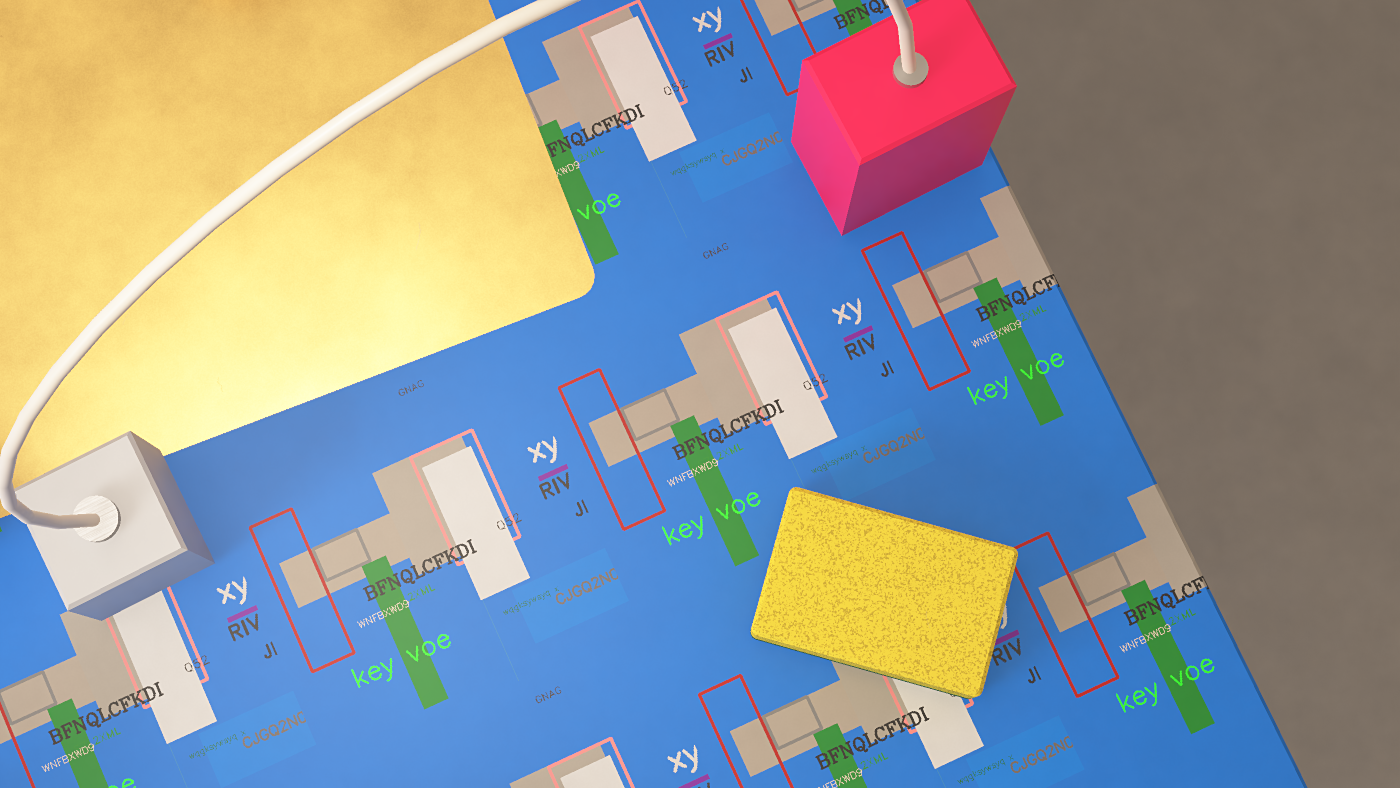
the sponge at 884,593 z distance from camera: 115.0 cm.
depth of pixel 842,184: 113.7 cm.
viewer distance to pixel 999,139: 214.6 cm.
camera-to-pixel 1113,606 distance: 118.2 cm.
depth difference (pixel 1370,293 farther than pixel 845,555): 97.0 cm.
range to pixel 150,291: 120.7 cm.
